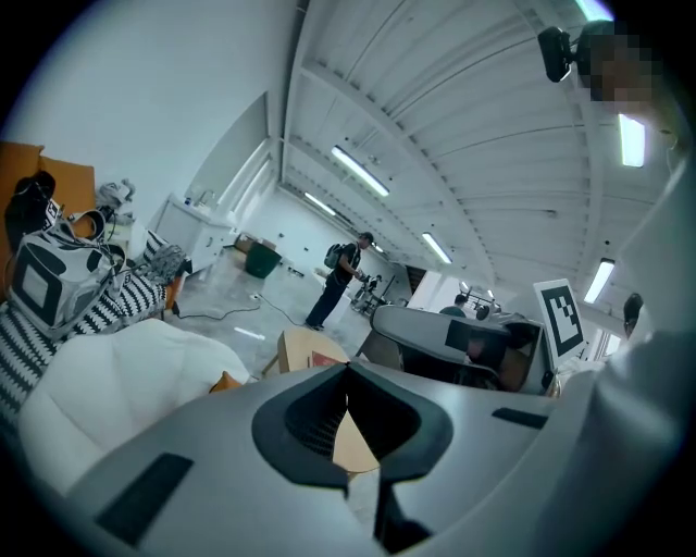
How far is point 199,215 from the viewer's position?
1.155 metres

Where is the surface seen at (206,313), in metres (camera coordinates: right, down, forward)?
(-1.335, 0.340, 1.259)

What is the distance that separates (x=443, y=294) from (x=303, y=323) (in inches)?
166.19

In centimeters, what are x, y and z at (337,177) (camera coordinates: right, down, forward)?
(-20.3, -223.0, 330.7)

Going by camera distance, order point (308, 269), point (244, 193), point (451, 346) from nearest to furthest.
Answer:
point (451, 346) < point (244, 193) < point (308, 269)

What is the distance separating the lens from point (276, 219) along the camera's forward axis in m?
4.636

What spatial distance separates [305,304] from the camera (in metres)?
3.418

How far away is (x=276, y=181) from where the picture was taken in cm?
446.1

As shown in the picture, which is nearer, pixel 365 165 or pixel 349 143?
pixel 349 143

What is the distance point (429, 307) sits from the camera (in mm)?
4588

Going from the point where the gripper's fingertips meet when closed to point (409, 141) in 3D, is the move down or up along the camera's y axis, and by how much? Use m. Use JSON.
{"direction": "up", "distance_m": 1.811}

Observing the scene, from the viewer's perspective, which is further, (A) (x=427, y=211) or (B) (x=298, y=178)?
(B) (x=298, y=178)

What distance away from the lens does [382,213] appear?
3880 millimetres

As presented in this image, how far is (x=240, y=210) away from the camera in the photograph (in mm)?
3745

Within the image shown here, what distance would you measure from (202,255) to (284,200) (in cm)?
377.0

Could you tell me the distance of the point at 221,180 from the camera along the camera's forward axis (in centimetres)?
197.3

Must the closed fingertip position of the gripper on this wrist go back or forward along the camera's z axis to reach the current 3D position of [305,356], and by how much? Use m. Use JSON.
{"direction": "forward", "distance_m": 0.780}

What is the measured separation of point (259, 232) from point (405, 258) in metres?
4.511

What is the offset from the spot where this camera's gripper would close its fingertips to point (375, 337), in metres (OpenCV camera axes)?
(0.411, 0.814, 2.172)

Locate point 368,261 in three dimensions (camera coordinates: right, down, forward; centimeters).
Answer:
(59.5, -46.3, 454.4)

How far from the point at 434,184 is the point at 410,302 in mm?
3536

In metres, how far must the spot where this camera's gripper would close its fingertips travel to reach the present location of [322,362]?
0.849

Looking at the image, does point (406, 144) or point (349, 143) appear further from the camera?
point (349, 143)

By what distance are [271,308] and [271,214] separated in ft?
11.544

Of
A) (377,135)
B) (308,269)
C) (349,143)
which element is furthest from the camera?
(308,269)

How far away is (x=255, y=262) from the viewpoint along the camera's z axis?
3.013 metres

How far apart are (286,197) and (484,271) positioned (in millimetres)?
5718
